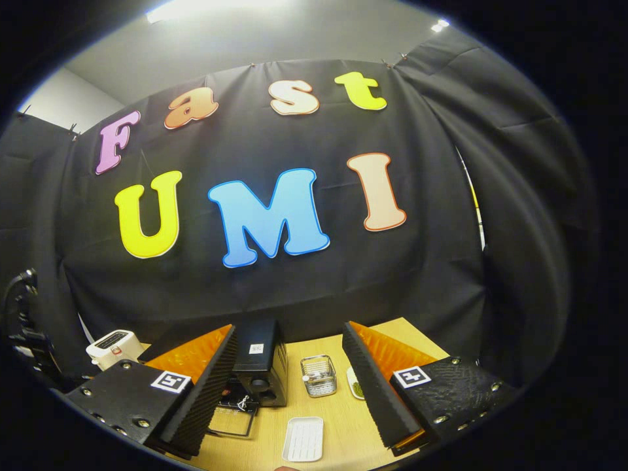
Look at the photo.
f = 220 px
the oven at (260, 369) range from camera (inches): 12
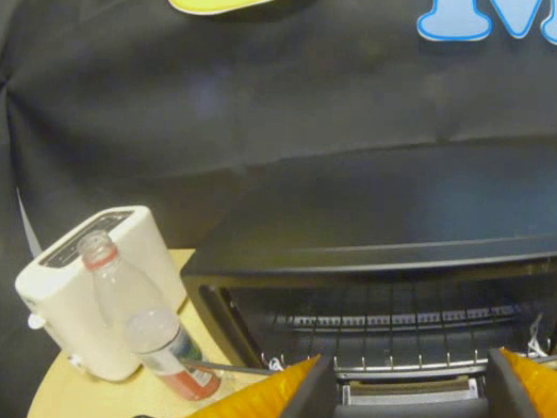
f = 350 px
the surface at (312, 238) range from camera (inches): 9
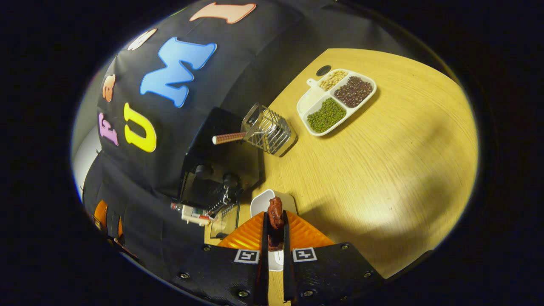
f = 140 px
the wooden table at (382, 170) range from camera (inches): 5
